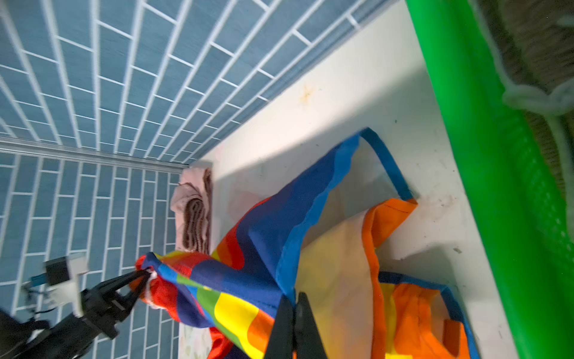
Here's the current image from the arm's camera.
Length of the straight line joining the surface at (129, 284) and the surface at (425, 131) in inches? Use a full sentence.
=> The distance separating the surface at (129, 284) and the surface at (425, 131) is roughly 20 inches.
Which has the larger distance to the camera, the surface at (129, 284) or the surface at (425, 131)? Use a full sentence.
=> Between the surface at (129, 284) and the surface at (425, 131), the greater distance from the camera belongs to the surface at (129, 284).
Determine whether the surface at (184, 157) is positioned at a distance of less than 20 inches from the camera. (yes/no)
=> No
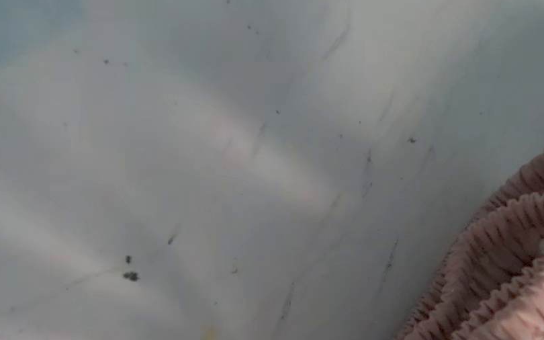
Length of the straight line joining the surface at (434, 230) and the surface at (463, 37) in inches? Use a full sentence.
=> The distance separating the surface at (434, 230) and the surface at (463, 37) is roughly 2 inches.
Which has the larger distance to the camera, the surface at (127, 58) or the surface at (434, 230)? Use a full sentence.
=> Between the surface at (127, 58) and the surface at (434, 230), the greater distance from the camera belongs to the surface at (434, 230).
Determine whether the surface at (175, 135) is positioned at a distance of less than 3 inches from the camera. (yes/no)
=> No
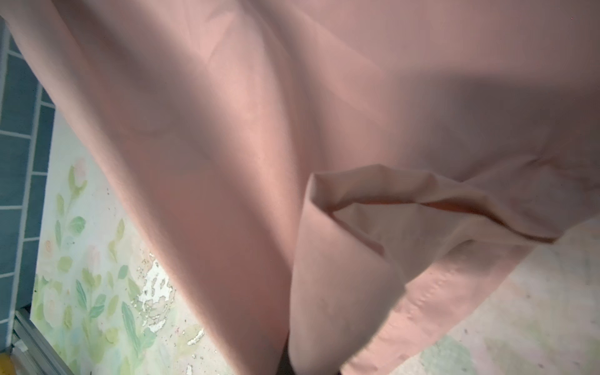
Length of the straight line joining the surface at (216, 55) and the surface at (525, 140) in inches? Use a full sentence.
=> The distance separating the surface at (216, 55) and the surface at (525, 140) is roughly 9 inches.
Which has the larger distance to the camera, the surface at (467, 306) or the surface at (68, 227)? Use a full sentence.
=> Between the surface at (467, 306) and the surface at (68, 227), the greater distance from the camera belongs to the surface at (68, 227).
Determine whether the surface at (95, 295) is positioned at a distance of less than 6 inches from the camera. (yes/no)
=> No
